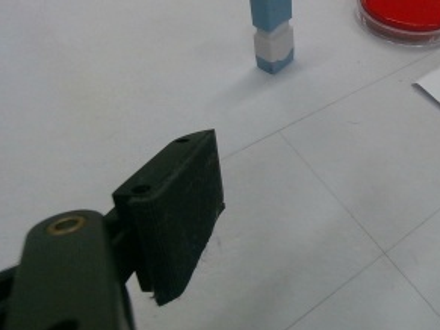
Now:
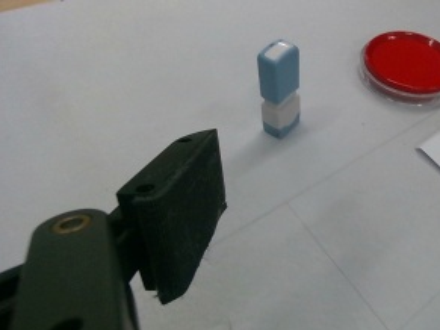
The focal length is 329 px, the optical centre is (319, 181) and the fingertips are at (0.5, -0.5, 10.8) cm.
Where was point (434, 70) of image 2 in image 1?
[432, 7]
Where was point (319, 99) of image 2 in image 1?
[314, 38]
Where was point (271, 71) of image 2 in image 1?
[263, 1]
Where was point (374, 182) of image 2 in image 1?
[369, 114]
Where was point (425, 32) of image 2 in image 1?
out of view
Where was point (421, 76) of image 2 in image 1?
[418, 13]
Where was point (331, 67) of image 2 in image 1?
[327, 9]
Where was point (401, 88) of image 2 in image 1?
[398, 26]
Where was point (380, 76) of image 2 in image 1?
[376, 14]
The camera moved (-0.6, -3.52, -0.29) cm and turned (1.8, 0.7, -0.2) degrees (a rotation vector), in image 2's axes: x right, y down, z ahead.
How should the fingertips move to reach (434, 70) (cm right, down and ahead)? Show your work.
In image 1: (432, 7)
Lens distortion: small
Corrected for the turn = (432, 7) rotated by (-1.8, -0.7, 0.2) degrees = (426, 21)
Shift in y = 21 − 70 = -49 px
Pixels from centre = 21 − 181 = -160 px
Depth = (focal length × move down − pixels from centre × move ahead) ÷ shift = (329 × (-3.52) − (-160) × (-0.29)) ÷ (-49) = (-1158.08 − 46.4) ÷ (-49) = -1204.48 ÷ (-49) = 24.6 cm
Right of the camera = (x − centre x) × depth ÷ focal length = (434 − 319) × 24.6 ÷ 329 = 8.6 cm
Down from the camera = (y − centre y) × depth ÷ focal length = (70 − 181) × 24.6 ÷ 329 = -8.3 cm
From the fingertips = (right, down, depth) − fingertips = (8.6, -8.3, 24.6) − (0.5, -0.5, 10.8) = (8.1, -7.8, 13.8) cm
If I closed now, would that point be between the fingertips? no
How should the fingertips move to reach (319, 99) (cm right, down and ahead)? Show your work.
In image 1: (314, 38)
Lens distortion: small
Corrected for the turn = (314, 38) rotated by (-1.8, -0.7, 0.2) degrees = (311, 50)
Shift in y = 50 − 99 = -49 px
Pixels from centre = 50 − 181 = -131 px
Depth = (focal length × move down − pixels from centre × move ahead) ÷ shift = (329 × (-3.52) − (-131) × (-0.29)) ÷ (-49) = (-1158.08 − 37.99) ÷ (-49) = -1196.07 ÷ (-49) = 24.4 cm
Right of the camera = (x − centre x) × depth ÷ focal length = (319 − 319) × 24.4 ÷ 329 = 0.0 cm
Down from the camera = (y − centre y) × depth ÷ focal length = (99 − 181) × 24.4 ÷ 329 = -6.1 cm
From the fingertips = (right, down, depth) − fingertips = (0.0, -6.1, 24.4) − (0.5, -0.5, 10.8) = (-0.5, -5.6, 13.6) cm
If I closed now, would that point be between the fingertips? no
